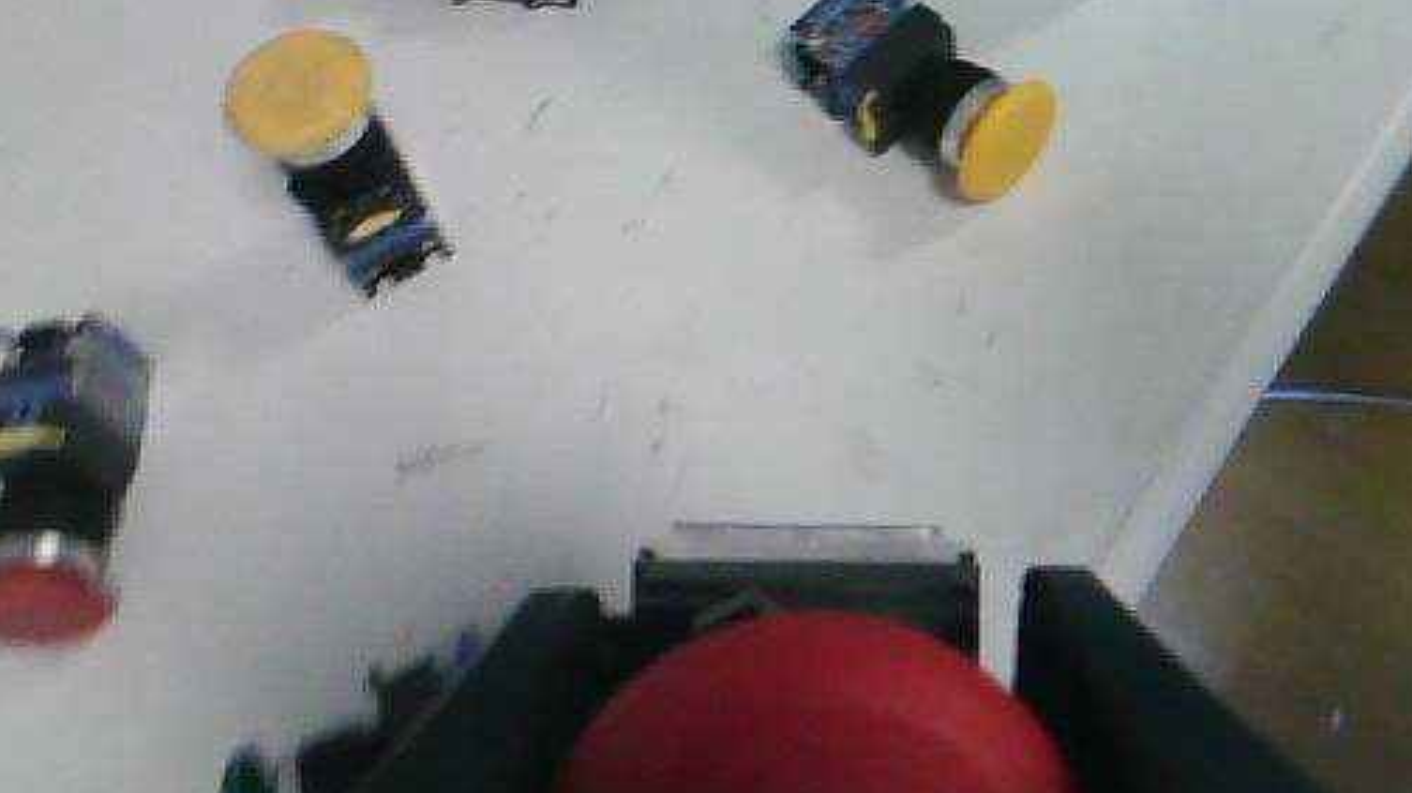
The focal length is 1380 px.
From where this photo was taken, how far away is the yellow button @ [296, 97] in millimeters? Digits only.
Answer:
348
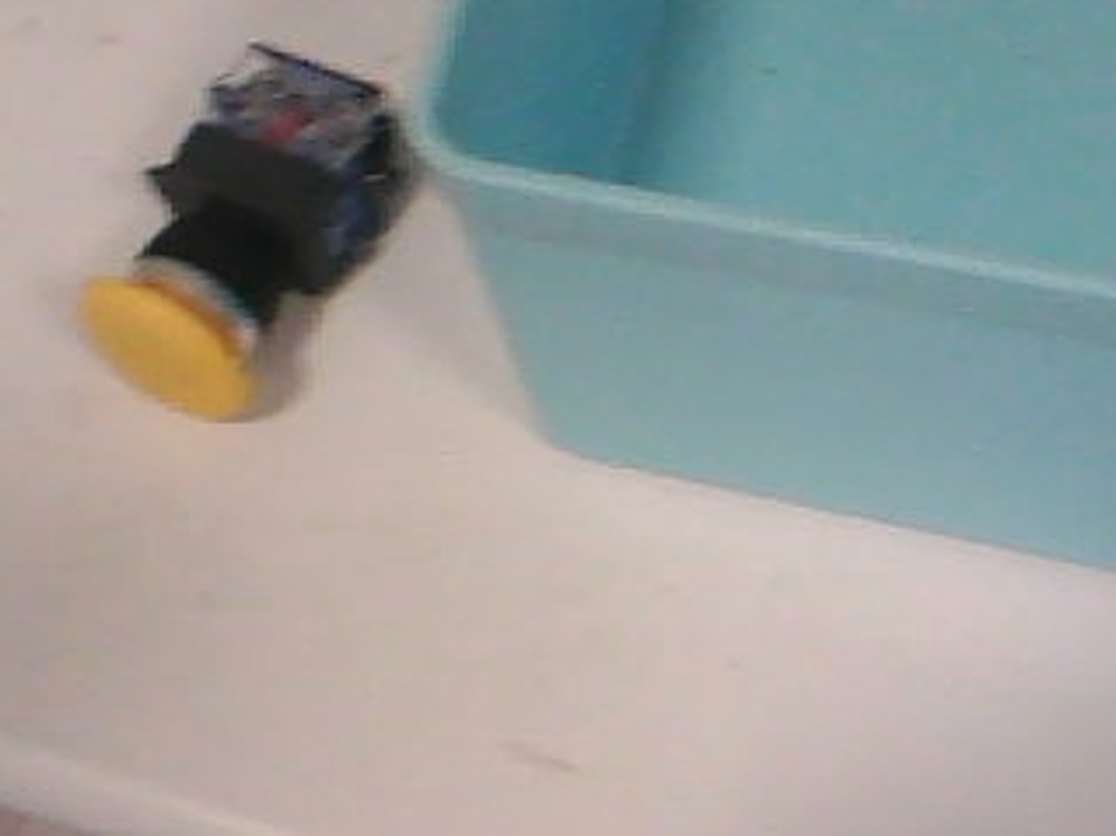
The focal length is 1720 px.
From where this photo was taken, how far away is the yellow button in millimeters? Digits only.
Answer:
347
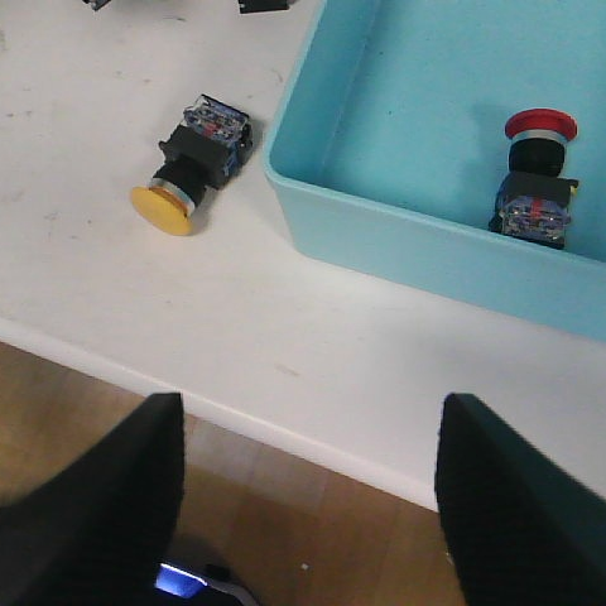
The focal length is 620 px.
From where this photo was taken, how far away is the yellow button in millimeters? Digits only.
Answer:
341
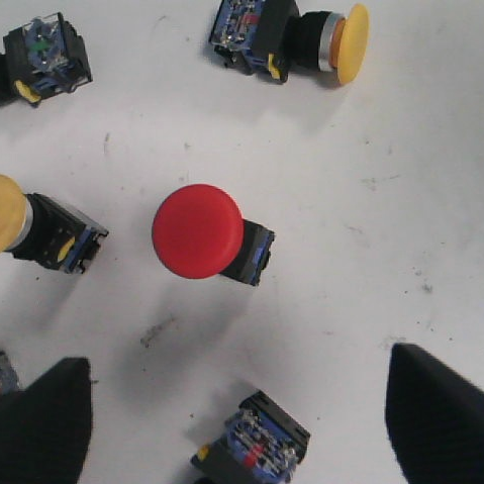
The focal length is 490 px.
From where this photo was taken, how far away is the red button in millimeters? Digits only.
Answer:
192
